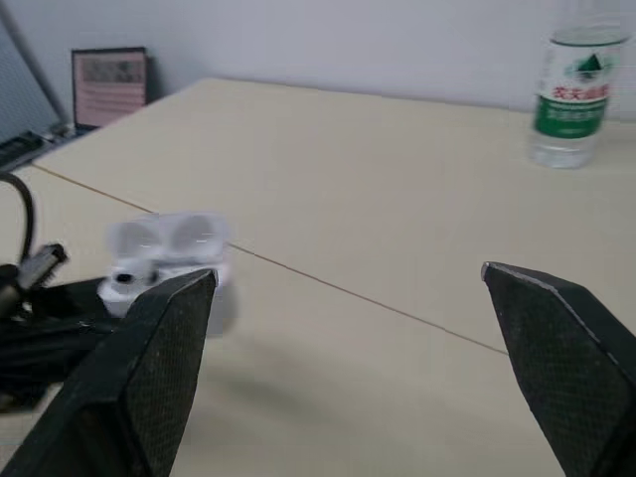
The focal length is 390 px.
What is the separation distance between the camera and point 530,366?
0.081m

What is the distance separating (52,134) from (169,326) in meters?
1.192

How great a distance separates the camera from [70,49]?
94.9 centimetres

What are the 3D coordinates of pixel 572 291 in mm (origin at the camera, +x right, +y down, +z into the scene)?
(49, 9, 73)

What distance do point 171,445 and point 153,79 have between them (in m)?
0.985

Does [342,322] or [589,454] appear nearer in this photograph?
[589,454]

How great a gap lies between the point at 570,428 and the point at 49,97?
1401 mm

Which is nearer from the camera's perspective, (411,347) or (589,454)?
(589,454)

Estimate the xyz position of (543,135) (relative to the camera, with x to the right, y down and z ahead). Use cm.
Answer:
(24.2, -11.4, 41.0)

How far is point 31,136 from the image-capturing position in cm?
101.0

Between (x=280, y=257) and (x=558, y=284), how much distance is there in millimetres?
300

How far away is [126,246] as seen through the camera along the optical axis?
0.159m

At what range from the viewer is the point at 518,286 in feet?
0.282

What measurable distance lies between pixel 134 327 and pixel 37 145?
3.799 ft

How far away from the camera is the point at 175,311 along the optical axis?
76 mm

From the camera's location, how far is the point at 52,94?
109.6cm

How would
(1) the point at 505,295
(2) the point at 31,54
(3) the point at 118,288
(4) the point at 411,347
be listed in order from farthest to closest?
(2) the point at 31,54, (4) the point at 411,347, (3) the point at 118,288, (1) the point at 505,295

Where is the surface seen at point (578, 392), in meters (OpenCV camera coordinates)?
(0.045, 0.026, 0.066)

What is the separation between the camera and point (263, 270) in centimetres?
35.4

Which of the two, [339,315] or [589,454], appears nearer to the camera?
[589,454]

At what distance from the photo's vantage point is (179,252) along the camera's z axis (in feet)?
0.527

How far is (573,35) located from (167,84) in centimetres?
80.2

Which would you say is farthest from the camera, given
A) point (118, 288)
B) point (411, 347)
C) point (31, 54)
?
point (31, 54)
